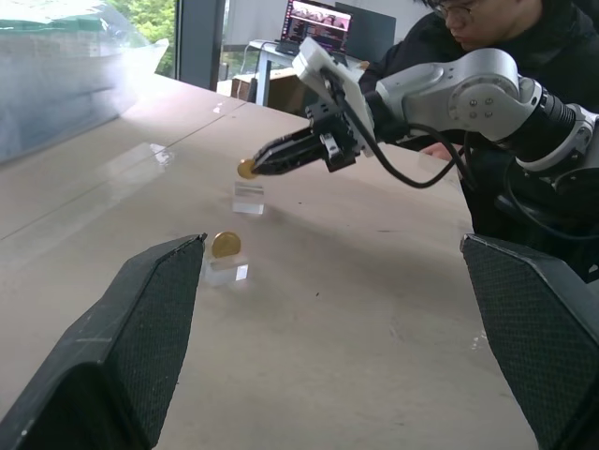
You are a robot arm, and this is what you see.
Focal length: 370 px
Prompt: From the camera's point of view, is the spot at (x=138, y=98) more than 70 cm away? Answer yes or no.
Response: No.

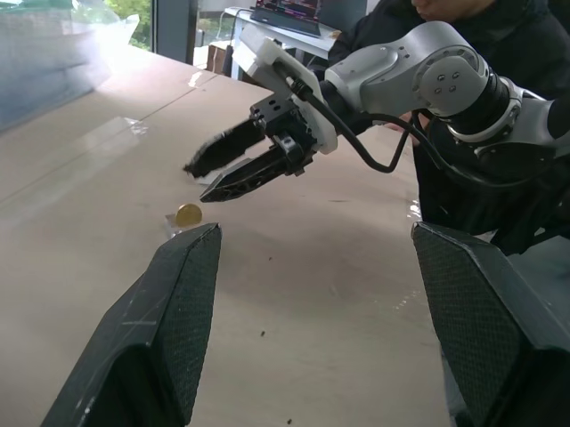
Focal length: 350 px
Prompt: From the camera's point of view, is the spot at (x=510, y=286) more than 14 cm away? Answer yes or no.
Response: No.

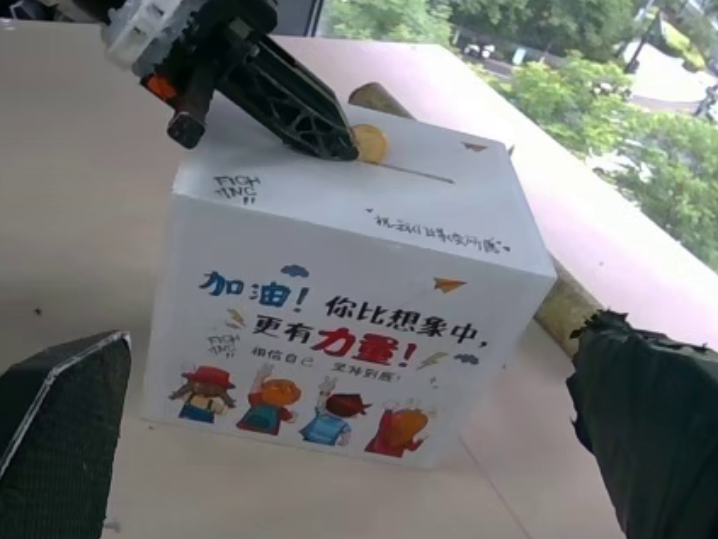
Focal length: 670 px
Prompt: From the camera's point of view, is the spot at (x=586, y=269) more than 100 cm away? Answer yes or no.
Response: No.

